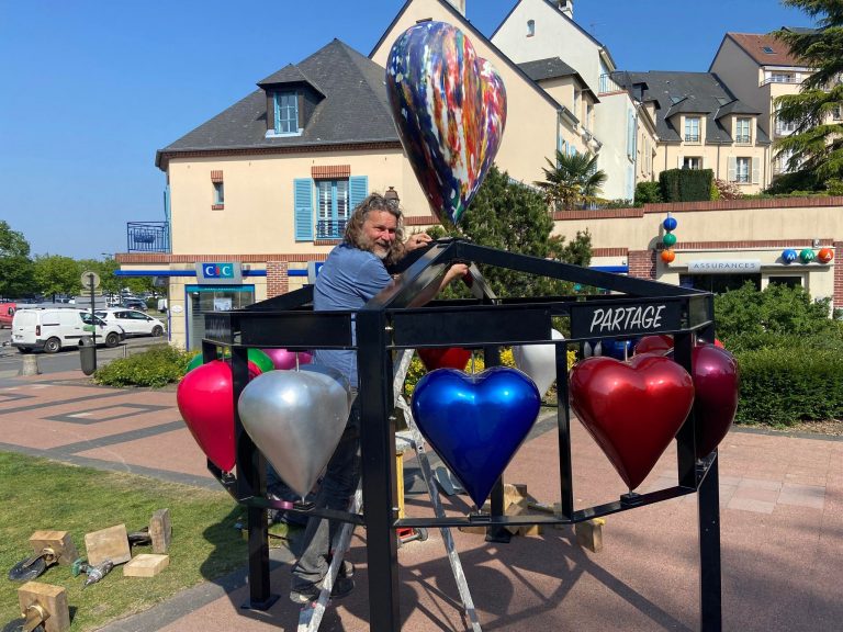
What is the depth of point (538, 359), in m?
3.32
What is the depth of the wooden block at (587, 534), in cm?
407.0
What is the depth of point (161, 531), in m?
4.32
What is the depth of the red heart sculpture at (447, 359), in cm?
376.6
